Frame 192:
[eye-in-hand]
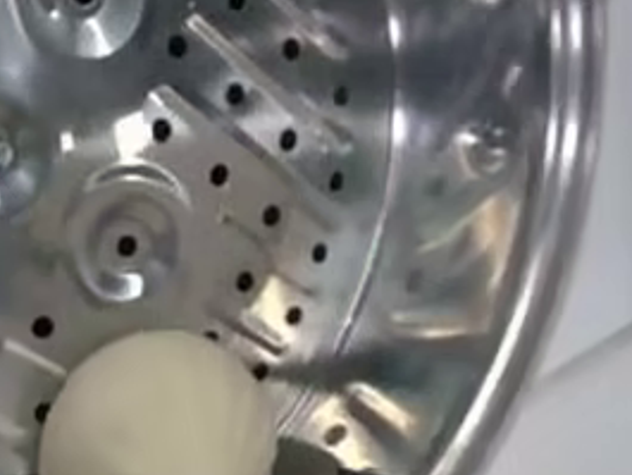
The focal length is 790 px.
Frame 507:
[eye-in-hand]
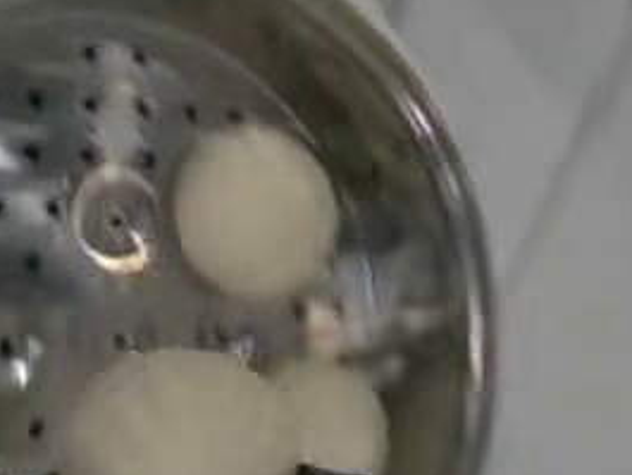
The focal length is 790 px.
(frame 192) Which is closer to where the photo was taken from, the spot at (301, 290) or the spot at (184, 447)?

spot at (184, 447)

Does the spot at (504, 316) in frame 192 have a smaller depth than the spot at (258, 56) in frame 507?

yes

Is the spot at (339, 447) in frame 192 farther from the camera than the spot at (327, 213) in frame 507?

no

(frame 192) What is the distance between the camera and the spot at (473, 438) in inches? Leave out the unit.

9.4

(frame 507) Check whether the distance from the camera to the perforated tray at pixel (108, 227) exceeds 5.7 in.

yes

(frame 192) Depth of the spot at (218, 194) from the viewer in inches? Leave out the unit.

9.8

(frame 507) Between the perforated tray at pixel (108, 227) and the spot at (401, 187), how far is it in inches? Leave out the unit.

5.3

